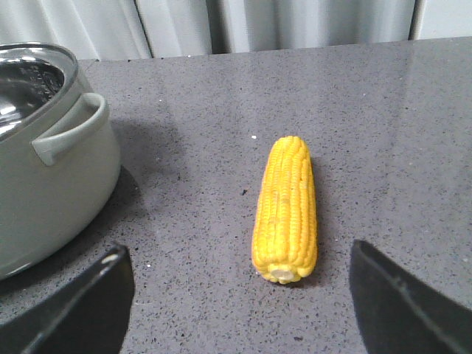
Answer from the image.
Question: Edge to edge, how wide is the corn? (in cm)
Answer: 4.8 centimeters

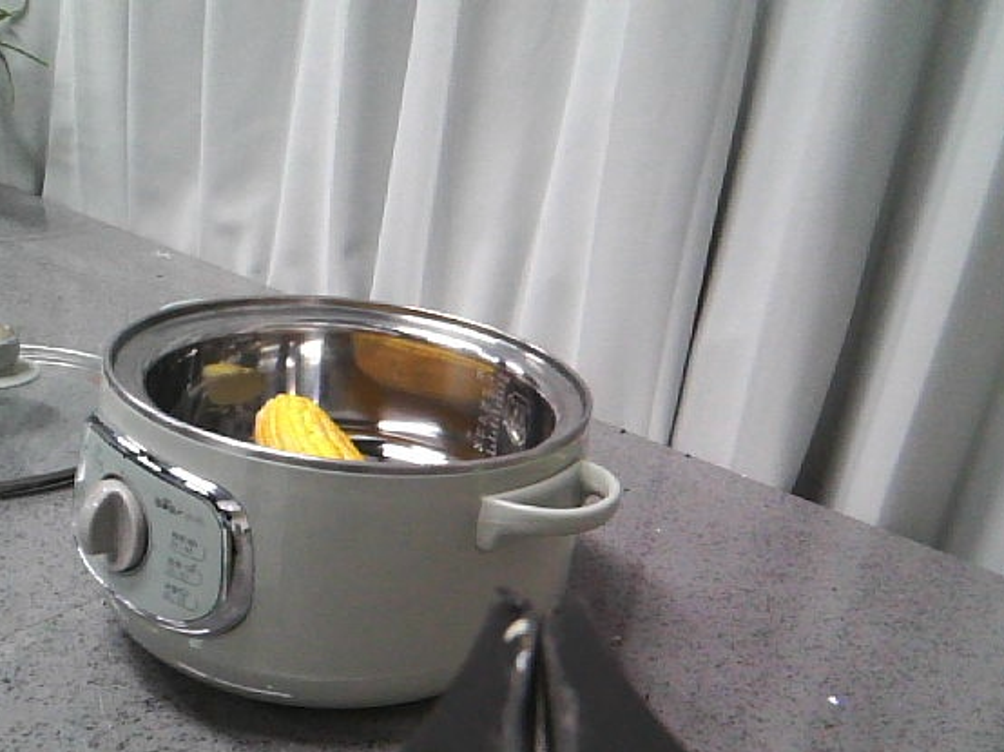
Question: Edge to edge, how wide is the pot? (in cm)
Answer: 22.2 centimeters

